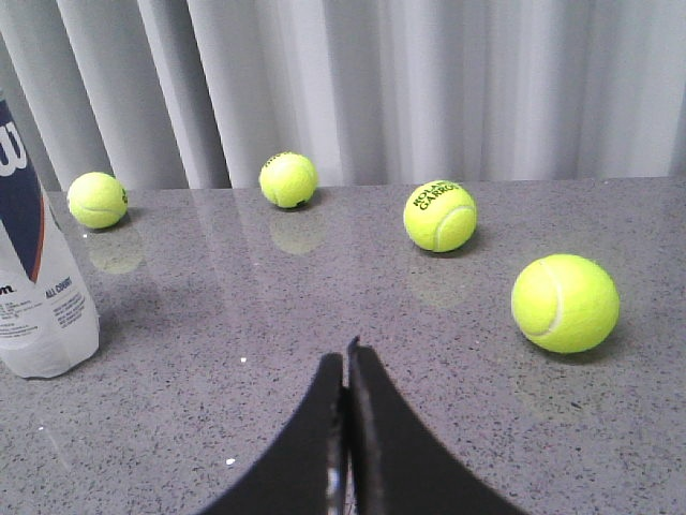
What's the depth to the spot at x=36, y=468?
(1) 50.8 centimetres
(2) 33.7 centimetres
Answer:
(2) 33.7 centimetres
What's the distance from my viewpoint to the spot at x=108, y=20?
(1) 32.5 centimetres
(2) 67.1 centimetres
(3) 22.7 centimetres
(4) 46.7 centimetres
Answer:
(2) 67.1 centimetres
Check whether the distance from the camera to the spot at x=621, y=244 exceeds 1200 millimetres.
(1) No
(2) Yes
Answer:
(1) No
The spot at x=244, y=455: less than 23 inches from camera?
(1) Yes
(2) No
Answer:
(1) Yes
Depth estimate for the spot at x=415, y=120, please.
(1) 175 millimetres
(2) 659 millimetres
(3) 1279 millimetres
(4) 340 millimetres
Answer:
(2) 659 millimetres
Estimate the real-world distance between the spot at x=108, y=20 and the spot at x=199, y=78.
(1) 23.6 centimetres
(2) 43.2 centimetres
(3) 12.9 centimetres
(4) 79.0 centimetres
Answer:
(3) 12.9 centimetres
